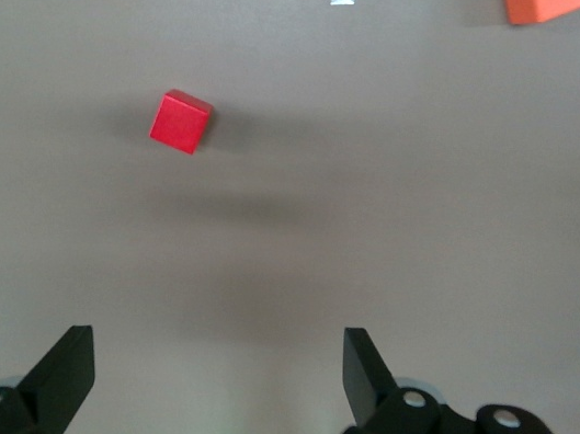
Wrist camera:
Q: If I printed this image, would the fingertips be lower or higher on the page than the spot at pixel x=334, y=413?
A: higher
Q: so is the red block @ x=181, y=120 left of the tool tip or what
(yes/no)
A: yes
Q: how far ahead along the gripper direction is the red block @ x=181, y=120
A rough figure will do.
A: 27 centimeters
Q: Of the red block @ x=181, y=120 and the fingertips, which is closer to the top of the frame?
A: the red block @ x=181, y=120
